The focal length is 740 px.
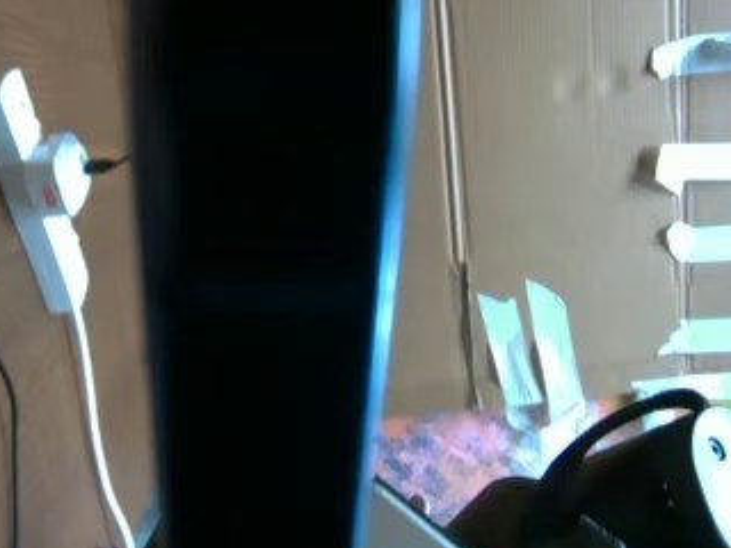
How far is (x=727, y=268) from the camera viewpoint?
3.722 feet

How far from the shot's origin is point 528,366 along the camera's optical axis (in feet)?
3.734

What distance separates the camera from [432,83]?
1.029 metres

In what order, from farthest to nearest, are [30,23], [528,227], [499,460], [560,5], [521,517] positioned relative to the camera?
[499,460], [528,227], [560,5], [30,23], [521,517]

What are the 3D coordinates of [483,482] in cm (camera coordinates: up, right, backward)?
(-32.0, 17.5, -117.7)

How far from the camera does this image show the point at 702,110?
1.072m

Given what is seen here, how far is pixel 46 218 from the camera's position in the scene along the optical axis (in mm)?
556

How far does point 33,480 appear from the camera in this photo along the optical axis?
20.92 inches

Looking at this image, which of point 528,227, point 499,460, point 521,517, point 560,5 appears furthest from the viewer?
point 499,460

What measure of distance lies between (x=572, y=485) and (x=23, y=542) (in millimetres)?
420

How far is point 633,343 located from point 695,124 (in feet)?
1.048

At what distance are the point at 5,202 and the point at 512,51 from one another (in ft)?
2.368

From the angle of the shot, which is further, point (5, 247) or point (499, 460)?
point (499, 460)

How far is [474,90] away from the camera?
40.79 inches

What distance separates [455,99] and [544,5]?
0.164 m

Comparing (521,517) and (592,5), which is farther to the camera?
(592,5)

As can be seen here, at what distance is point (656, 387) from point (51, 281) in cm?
91.2

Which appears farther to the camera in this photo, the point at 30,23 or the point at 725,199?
the point at 725,199

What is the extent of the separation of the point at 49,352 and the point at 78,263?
81 mm

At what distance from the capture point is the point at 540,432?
3.821 ft

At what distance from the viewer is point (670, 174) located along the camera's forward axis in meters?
1.091

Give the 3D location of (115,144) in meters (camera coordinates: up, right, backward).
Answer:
(0.162, -0.314, -0.895)

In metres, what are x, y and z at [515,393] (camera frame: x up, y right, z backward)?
(-0.178, 0.217, -1.147)
